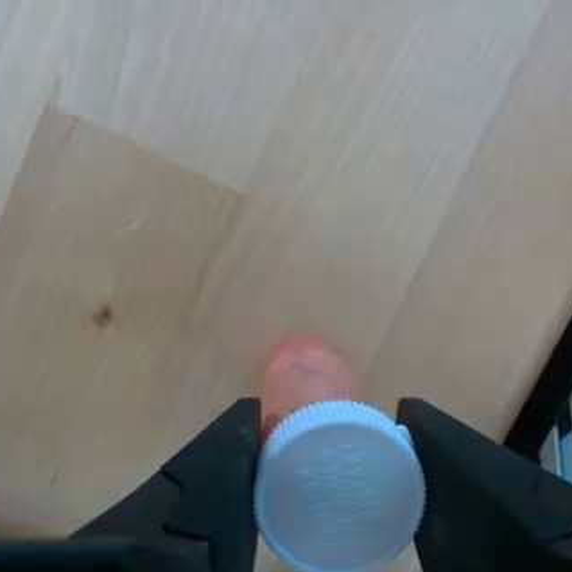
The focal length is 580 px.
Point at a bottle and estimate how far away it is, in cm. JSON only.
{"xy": [339, 492], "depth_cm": 7.8}
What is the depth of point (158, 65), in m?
0.112
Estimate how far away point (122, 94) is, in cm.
11.3
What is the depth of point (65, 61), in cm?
11.0
